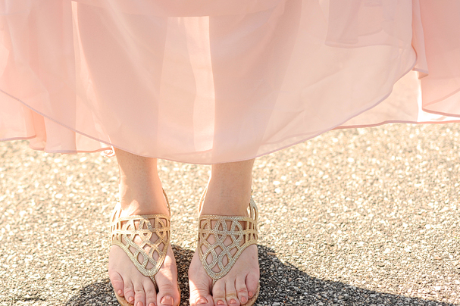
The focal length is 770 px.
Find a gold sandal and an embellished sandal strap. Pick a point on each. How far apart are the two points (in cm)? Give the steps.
Gold sandal: at (226, 251), depth: about 105.4 cm
Embellished sandal strap: at (144, 238), depth: about 107.0 cm
Gap across the image: about 11.4 cm
Depth gap = 107.0 - 105.4 = 1.6 cm
Straight-line distance = sqrt(gap across the image^2 + depth gap^2) = sqrt(11.4^2 + 1.6^2) = 11.5 cm
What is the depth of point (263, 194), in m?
1.268
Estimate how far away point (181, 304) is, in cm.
106.1
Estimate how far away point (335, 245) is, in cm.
114.1
